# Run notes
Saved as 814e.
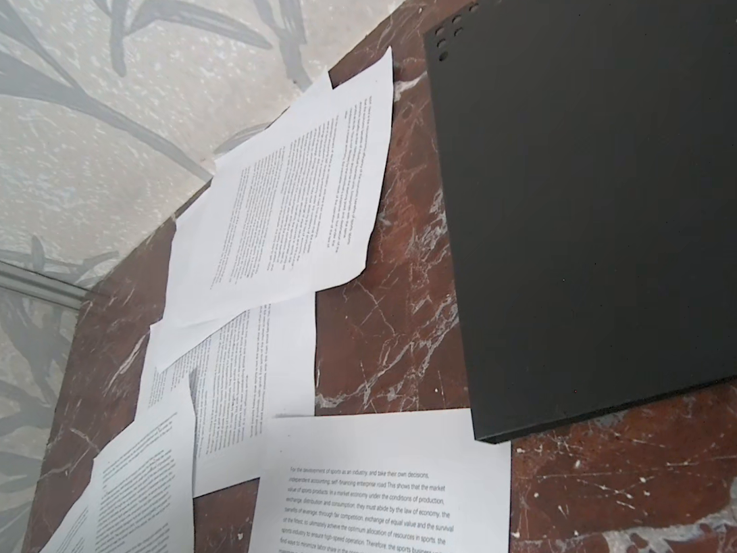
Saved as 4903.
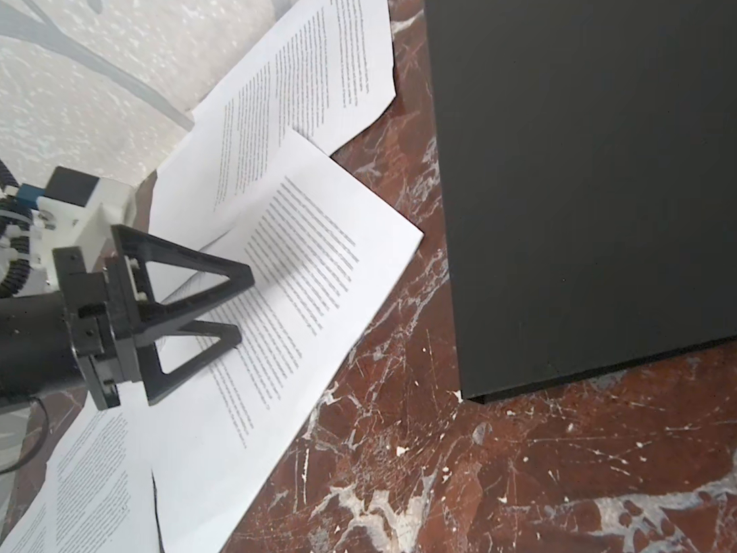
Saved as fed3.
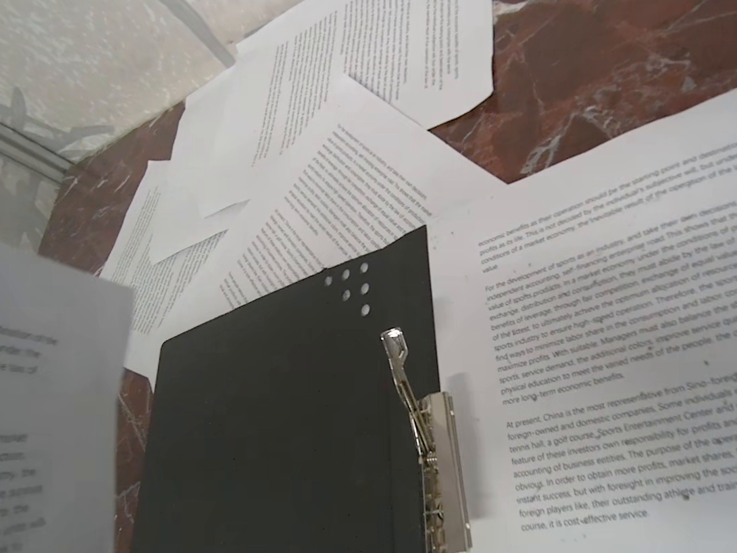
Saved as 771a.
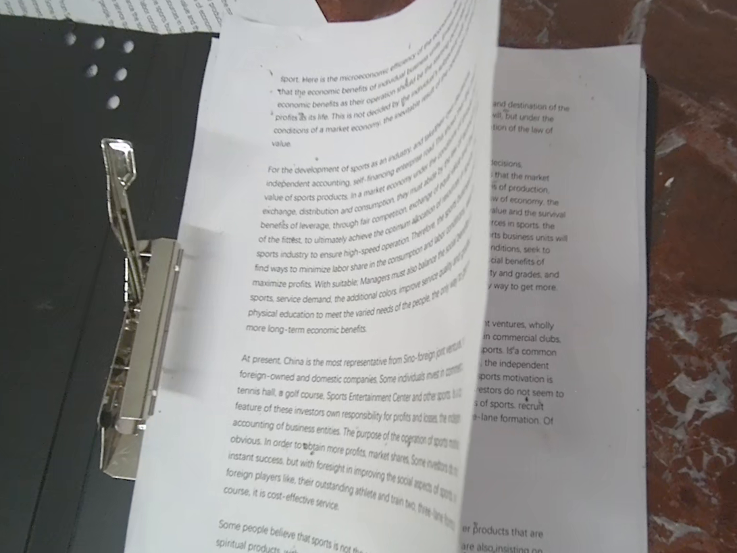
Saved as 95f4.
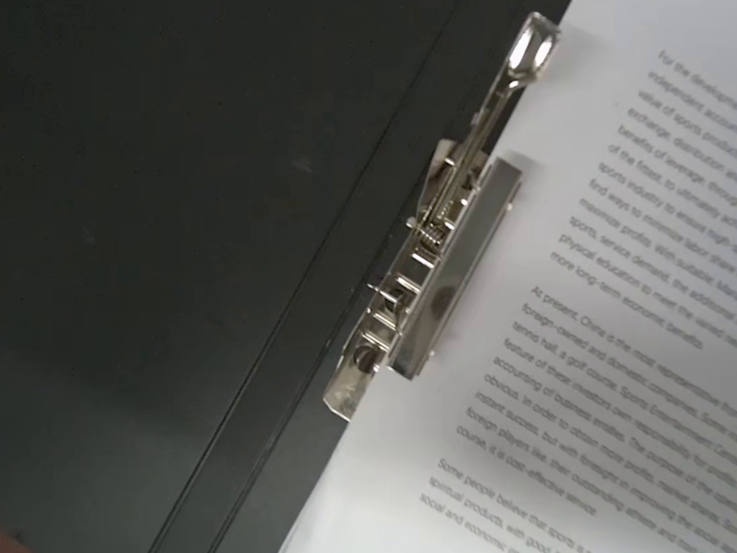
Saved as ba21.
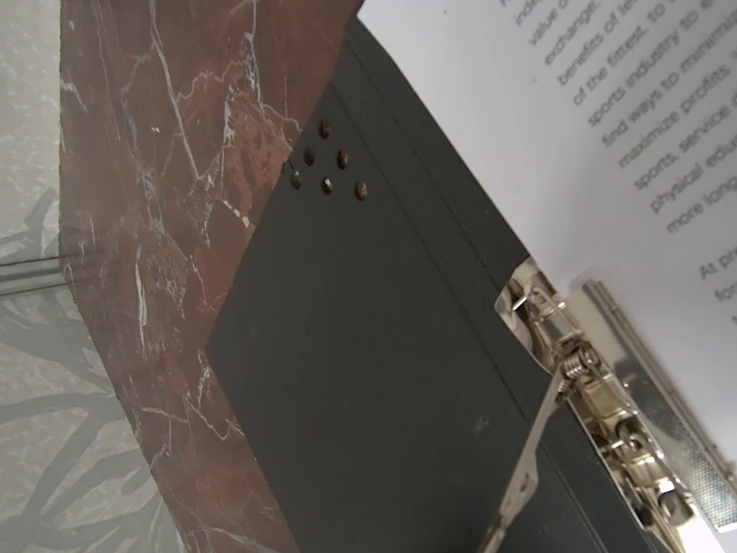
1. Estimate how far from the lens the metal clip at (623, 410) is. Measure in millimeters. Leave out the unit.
117
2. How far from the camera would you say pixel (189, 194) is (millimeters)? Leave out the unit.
323
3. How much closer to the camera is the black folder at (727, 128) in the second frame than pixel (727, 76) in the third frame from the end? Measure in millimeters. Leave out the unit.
33
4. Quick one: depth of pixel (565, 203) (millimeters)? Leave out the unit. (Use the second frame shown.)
214
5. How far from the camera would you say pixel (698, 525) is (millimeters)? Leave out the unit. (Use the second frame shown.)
143
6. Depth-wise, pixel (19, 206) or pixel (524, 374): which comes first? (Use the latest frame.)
pixel (524, 374)
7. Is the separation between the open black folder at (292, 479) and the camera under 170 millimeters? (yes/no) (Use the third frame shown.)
no
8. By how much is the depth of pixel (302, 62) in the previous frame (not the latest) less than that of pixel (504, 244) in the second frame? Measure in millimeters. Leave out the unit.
44
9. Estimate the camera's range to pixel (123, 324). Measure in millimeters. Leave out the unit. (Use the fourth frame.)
222
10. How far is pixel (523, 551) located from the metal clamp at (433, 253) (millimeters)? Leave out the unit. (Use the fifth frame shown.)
104
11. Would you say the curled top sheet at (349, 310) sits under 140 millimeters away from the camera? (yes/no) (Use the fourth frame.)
no
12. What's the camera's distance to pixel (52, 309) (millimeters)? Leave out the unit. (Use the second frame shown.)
301
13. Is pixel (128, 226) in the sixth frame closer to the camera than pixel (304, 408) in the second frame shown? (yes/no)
no
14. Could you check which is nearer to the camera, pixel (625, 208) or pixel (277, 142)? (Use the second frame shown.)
pixel (625, 208)
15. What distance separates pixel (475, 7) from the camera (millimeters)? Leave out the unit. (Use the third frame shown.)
351
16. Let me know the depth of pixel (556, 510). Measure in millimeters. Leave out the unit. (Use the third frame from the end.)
171
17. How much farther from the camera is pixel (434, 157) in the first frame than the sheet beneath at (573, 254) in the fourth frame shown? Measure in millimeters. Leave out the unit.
156
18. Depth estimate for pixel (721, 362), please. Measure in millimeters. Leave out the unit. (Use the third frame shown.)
167
